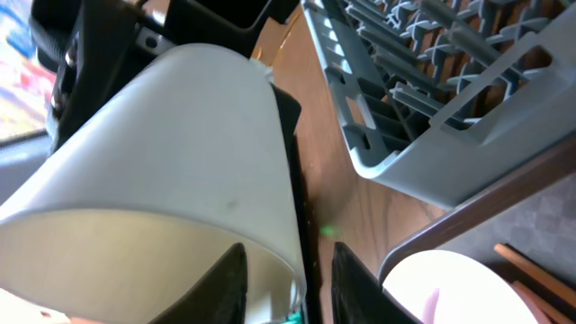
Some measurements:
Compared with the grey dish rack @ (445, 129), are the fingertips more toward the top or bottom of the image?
The fingertips are nearer the bottom of the image than the grey dish rack @ (445, 129).
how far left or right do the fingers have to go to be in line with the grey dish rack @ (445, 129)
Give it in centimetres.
My estimate is 9.9 centimeters right.
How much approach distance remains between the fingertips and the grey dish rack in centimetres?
10.1 centimeters in the pointing direction.
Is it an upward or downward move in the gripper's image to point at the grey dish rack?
It's up.
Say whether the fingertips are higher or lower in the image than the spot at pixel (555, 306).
In the image, the fingertips appear higher than the spot at pixel (555, 306).
